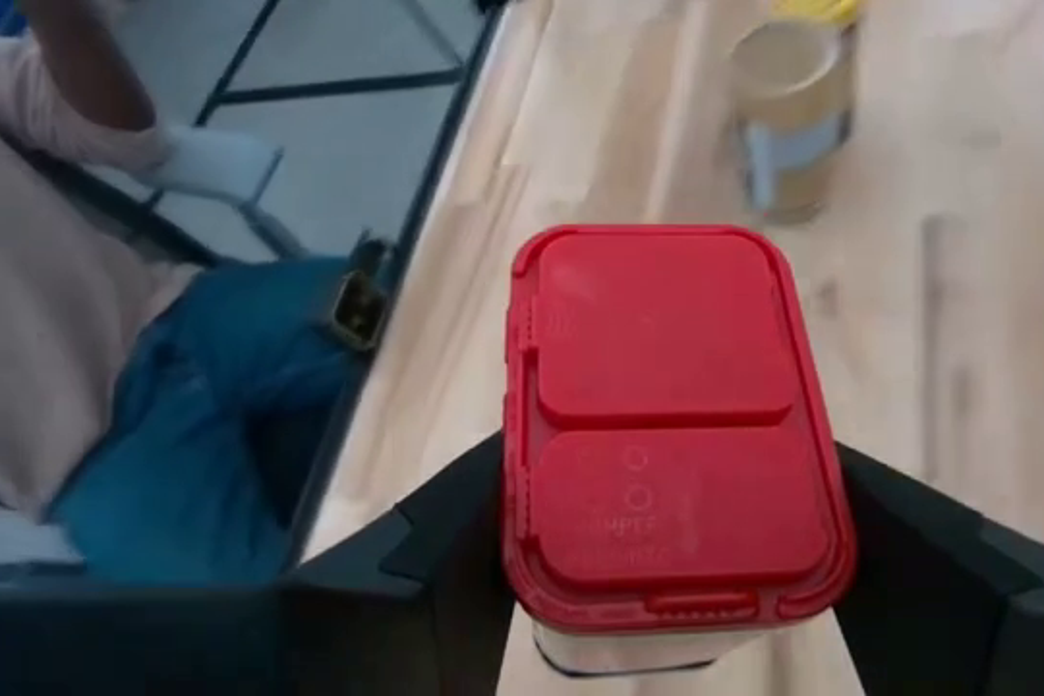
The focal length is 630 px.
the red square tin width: 4.6 centimetres
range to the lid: 8.4 centimetres
